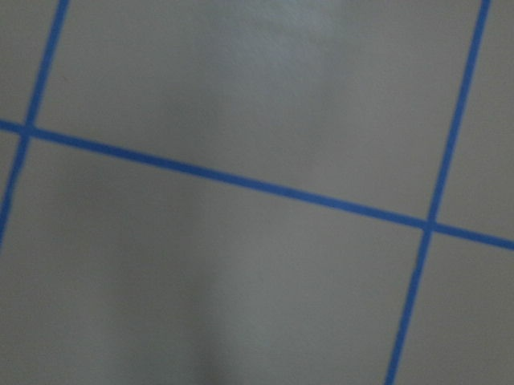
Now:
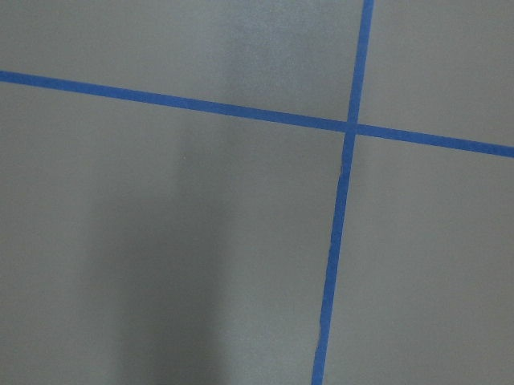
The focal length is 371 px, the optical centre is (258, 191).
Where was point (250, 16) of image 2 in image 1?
[322, 73]
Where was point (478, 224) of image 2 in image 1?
[504, 286]
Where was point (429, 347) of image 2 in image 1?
out of view
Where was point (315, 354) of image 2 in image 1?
out of view
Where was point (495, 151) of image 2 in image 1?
out of view
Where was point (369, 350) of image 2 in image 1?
out of view
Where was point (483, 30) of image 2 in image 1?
out of view
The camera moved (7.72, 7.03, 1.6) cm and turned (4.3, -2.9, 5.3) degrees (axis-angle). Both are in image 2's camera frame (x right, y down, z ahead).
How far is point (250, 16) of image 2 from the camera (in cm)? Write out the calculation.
Same point in image 1: (322, 73)
Lens distortion: small
Corrected for the turn = (322, 73) rotated by (-4.3, 2.9, -5.3) degrees = (330, 96)
Parallax in x = 330 - 250 = 80 px
Pixels from centre = 330 - 258 = 72 px
Depth = (focal length · move right - pixels from centre · move ahead) / parallax = (371 · 7.72 - 72 · 1.6) / 80 = (2864.12 - 115.2) / 80 = 2748.92 / 80 = 34.4 cm
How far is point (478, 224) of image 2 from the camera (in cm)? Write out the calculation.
Same point in image 1: (504, 286)
Lens distortion: small
Corrected for the turn = (504, 286) rotated by (-4.3, 2.9, -5.3) degrees = (547, 295)
Parallax in y = 295 - 224 = 71 px
Pixels from centre = 295 - 191 = 104 px
Depth = (focal length · move down - pixels from centre · move ahead) / parallax = (371 · 7.03 - 104 · 1.6) / 71 = (2608.13 - 166.4) / 71 = 2441.73 / 71 = 34.4 cm
